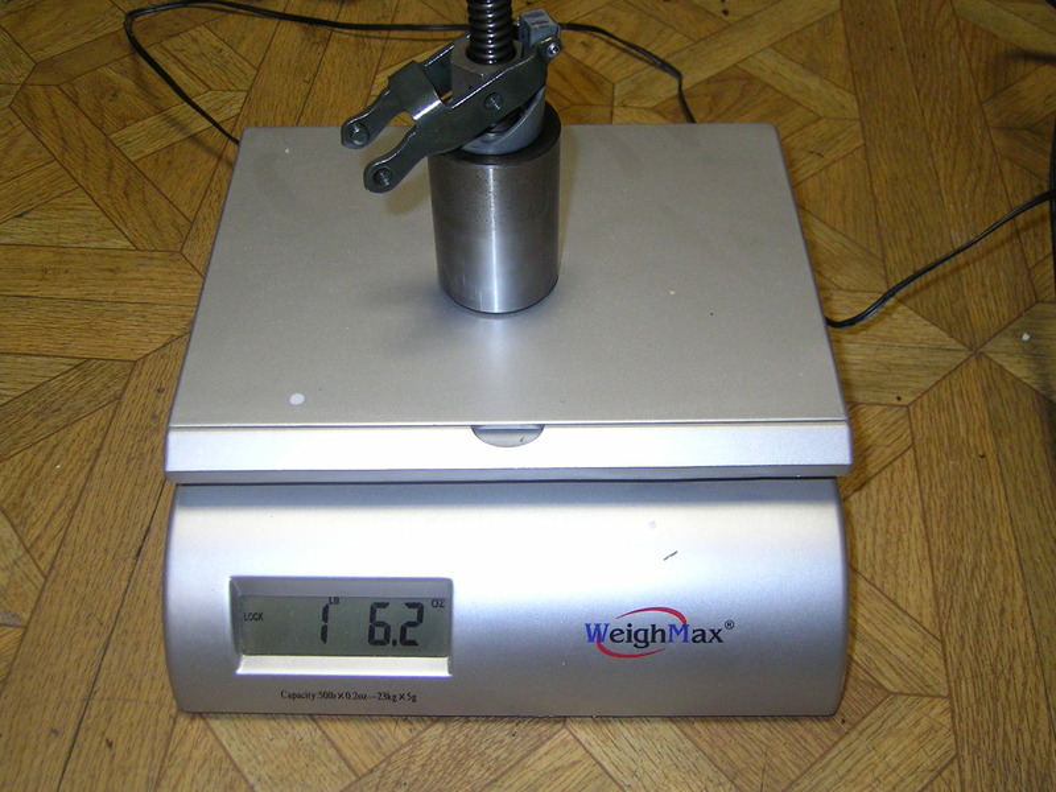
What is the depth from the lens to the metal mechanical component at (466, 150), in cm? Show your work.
Opposite edges: (472, 0), (472, 312)
Actual size parallel to the image plane ≈ 10.0 cm
Size in the image = 312 − 0 = 312 px
Focal length ≈ 1100 px
Distance from the camera = focal length × actual size ÷ size in the image = 1100 × 10.0 ÷ 312 = 35.3 cm
